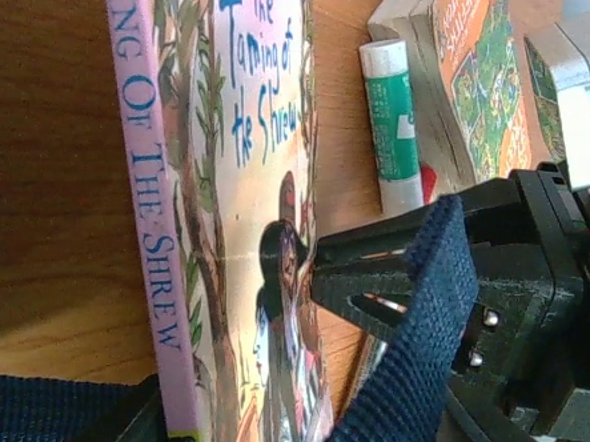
Q: how far away is the navy bag strap at (413, 352) from the camera in this shot
Use m.
A: ~0.082 m
Q: Looking at the fingertips, which is closer: the orange-covered book at (480, 44) or the green glue stick at (393, 117)?
A: The green glue stick
Q: how far left right up down to get on the navy bag strap at (413, 352)
Use m.
A: Right by 0.017 m; up by 0.018 m
